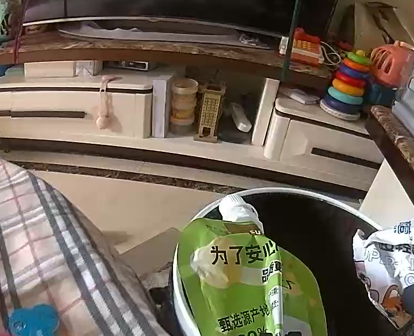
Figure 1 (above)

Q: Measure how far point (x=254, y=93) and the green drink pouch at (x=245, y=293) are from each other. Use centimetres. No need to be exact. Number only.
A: 123
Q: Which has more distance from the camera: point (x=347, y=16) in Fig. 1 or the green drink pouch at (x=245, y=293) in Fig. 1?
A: point (x=347, y=16) in Fig. 1
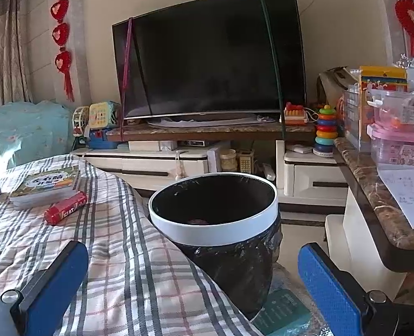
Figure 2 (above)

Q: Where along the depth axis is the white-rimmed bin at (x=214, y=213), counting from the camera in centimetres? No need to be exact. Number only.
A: 47
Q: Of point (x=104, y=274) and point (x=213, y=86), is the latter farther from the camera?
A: yes
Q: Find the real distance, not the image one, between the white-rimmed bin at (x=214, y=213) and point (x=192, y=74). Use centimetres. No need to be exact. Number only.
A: 111
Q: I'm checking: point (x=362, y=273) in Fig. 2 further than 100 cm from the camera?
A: no
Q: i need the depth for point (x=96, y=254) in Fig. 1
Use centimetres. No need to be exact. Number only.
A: 25
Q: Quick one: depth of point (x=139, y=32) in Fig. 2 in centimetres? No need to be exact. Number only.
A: 137
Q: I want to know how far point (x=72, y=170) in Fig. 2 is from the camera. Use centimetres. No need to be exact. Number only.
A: 58
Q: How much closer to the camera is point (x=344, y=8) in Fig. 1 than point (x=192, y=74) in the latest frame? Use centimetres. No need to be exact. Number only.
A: 20
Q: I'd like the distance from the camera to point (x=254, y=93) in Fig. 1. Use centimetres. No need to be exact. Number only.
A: 129
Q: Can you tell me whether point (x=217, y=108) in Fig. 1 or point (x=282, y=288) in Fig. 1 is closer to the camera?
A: point (x=282, y=288) in Fig. 1
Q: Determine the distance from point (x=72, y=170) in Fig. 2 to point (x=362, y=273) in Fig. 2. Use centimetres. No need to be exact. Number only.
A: 83
